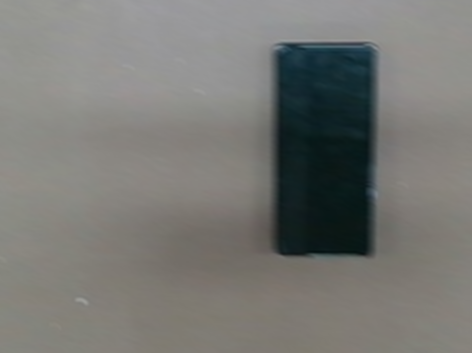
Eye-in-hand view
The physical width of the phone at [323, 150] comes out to 71 mm.
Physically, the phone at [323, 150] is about 155 mm in length.
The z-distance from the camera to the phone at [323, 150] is 543 mm.
